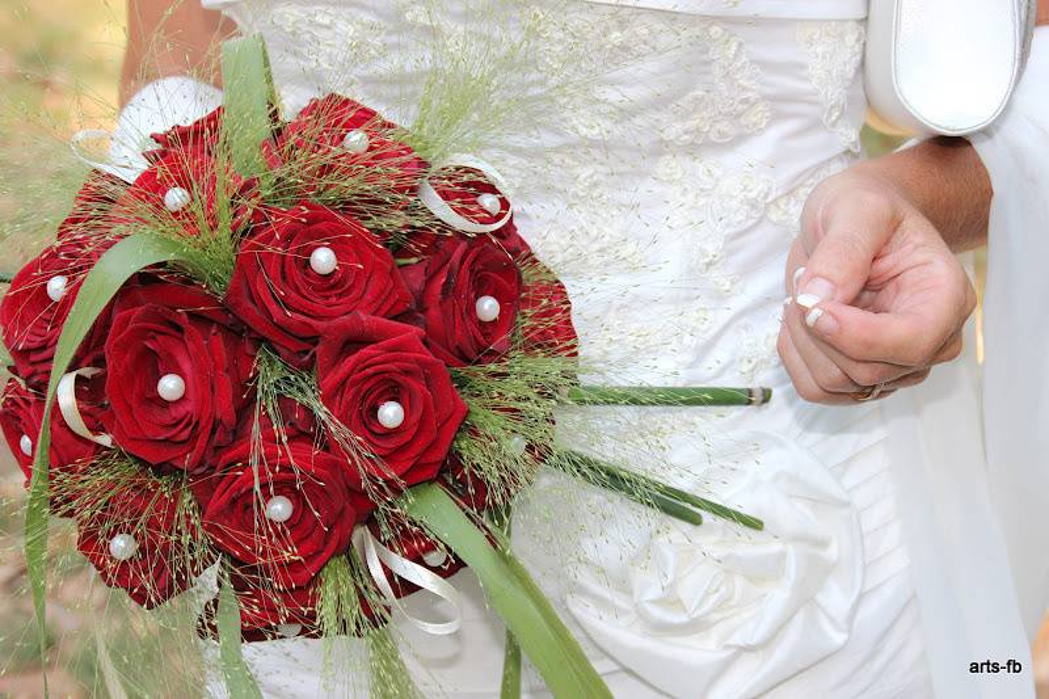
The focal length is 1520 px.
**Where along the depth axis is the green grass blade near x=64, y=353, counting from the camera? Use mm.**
505

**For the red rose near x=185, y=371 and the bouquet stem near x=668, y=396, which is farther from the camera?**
bouquet stem

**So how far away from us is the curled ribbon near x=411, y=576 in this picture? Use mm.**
550

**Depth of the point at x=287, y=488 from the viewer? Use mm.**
519

